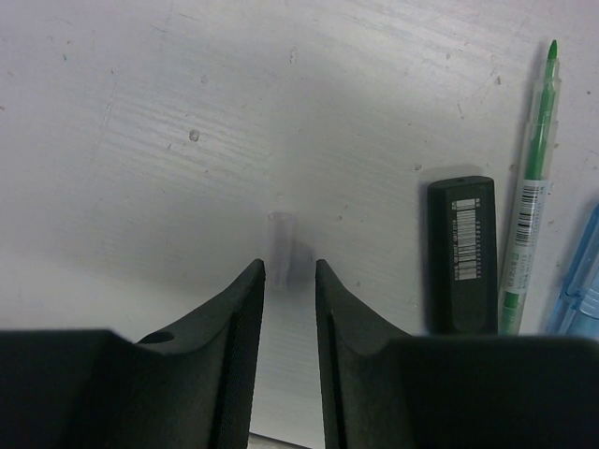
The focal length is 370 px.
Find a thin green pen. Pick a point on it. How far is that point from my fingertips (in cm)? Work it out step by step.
Where the fingertips would meet: pixel (285, 287), depth ≈ 14.8 cm
Thin green pen: pixel (539, 137), depth ≈ 13.0 cm
Ahead = object depth - fingertip depth = 13.0 - 14.8 = -1.8 cm
Right of the fingertips ≈ 9.2 cm
Down from the fingertips ≈ -5.7 cm
Straight-line distance = √(ahead² + right² + down²) = √((-1.8)² + 9.2² + (-5.7)²) = 11.0 cm
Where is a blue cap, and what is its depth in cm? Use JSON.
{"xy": [575, 317], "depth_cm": 15.1}
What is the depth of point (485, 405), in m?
0.031
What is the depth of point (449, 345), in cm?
3.4
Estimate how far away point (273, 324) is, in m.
0.170
